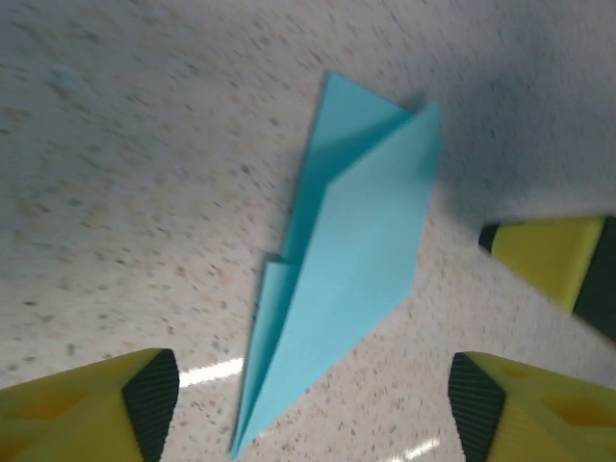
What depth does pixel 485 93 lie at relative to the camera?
0.257 metres

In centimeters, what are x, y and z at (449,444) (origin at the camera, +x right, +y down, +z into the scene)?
(10.2, 15.5, 26.9)

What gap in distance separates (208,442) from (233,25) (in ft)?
0.603

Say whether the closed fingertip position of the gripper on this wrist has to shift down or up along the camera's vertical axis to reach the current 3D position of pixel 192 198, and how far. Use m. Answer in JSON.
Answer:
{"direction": "up", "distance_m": 0.047}

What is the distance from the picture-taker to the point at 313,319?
18.9 cm

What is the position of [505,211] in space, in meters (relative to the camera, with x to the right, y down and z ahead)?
(0.150, -0.015, 0.282)

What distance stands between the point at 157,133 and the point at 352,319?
0.134 metres

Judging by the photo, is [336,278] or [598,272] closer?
[598,272]

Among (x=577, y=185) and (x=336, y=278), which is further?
(x=577, y=185)

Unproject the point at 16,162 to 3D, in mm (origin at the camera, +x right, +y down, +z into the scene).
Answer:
(-97, -23, 123)

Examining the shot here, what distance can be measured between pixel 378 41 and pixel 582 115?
25.1 centimetres

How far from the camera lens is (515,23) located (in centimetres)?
26.8

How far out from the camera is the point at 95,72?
0.133 m

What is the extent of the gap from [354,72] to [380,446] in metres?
0.219

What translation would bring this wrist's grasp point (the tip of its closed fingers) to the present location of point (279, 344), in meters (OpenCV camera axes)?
(-0.015, 0.020, 0.085)

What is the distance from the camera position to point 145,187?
14.5cm

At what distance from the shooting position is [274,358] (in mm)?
178

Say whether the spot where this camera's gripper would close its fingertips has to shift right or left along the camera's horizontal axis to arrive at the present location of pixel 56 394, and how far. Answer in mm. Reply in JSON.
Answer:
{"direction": "left", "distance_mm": 49}

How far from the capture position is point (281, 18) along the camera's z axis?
170 mm

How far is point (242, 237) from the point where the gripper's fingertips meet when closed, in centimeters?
8.7

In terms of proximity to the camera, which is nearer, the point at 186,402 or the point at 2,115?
the point at 2,115

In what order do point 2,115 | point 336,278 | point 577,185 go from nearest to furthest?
1. point 2,115
2. point 336,278
3. point 577,185

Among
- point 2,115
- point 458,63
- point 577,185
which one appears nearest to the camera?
point 2,115

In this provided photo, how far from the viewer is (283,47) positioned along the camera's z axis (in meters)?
0.172

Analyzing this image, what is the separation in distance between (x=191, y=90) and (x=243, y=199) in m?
0.049

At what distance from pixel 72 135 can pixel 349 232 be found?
12.7 centimetres

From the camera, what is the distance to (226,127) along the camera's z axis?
0.527 feet
